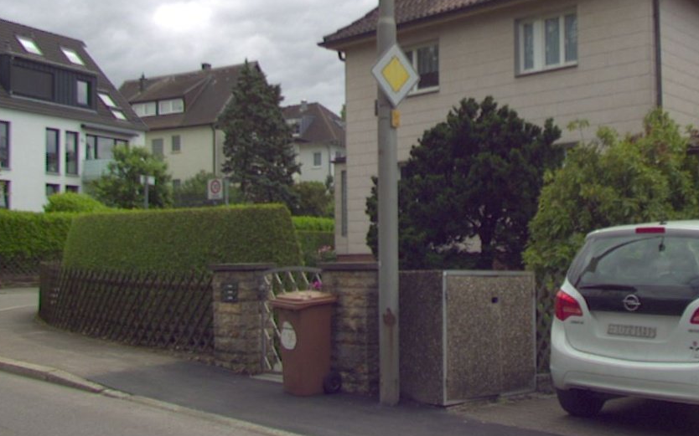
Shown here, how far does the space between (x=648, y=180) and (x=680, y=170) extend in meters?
0.81

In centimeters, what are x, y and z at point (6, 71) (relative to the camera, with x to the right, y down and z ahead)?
(-1735, -724, 4331)

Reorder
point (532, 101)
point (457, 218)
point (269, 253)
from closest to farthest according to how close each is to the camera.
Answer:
point (269, 253) → point (457, 218) → point (532, 101)

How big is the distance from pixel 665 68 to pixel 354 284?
1148cm

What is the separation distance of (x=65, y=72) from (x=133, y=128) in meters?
5.14

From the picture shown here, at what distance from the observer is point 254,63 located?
194 feet

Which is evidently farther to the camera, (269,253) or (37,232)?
(37,232)

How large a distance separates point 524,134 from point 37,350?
25.4ft

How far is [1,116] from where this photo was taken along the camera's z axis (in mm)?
42223

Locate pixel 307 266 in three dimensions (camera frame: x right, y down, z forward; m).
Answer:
(-0.42, 0.48, 8.44)

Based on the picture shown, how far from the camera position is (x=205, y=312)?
34.4ft

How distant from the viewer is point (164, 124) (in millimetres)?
57486

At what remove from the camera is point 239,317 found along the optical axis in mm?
8871

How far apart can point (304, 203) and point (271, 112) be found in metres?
6.48

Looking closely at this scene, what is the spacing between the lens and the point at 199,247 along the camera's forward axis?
35.6 ft

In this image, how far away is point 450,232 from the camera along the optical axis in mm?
13700

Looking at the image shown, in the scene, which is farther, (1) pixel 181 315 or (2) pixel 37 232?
(2) pixel 37 232

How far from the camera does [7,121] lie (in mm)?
42468

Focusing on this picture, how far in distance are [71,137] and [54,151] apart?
1614 millimetres

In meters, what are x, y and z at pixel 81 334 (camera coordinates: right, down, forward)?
(-3.83, 1.63, 12.25)

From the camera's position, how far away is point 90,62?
5281 centimetres

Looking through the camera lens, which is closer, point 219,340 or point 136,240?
point 219,340

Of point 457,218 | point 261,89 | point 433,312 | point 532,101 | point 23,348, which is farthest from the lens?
point 261,89
